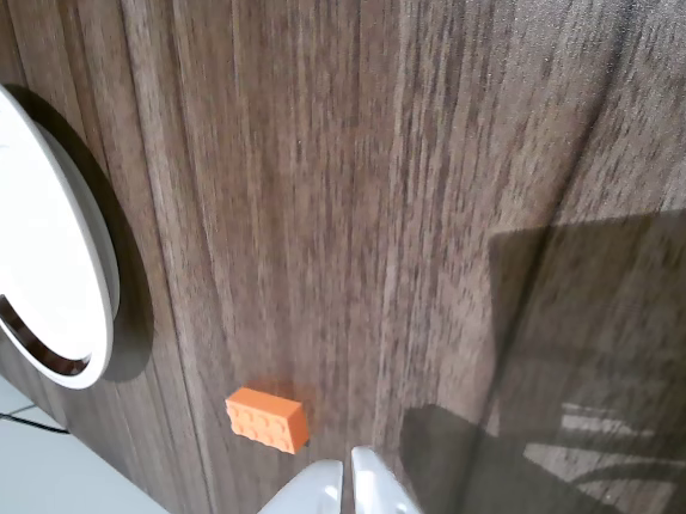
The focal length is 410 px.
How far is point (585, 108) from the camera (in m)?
0.080
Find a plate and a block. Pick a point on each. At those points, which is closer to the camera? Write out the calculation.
Plate: at (25, 238), depth ≈ 25.5 cm
Block: at (267, 417), depth ≈ 17.0 cm
Depths: 17.0 < 25.5
Closer to the camera: block
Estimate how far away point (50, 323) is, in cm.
27.6
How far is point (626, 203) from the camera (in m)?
0.082
